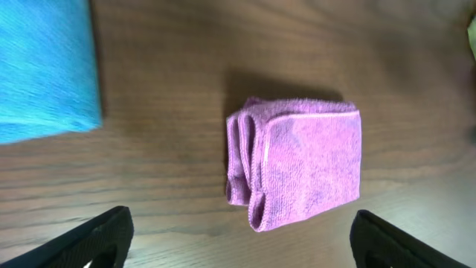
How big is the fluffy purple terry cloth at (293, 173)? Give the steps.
Real size: about 10.8 cm
Opposite edges: (293, 221), (294, 99)
Size in the image = sqrt((294 - 293)^2 + (221 - 99)^2) = 122 px
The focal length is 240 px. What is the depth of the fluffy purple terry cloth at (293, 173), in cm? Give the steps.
Depth = focal length * real size / size in the image = 240 * 10.8 / 122 = 21.2 cm
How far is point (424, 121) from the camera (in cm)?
35.4
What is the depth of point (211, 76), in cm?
23.0
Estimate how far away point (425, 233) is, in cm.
35.2
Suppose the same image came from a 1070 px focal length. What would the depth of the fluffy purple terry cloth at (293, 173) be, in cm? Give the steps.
Depth = focal length * real size / size in the image = 1070 * 10.8 / 122 = 94.7 cm
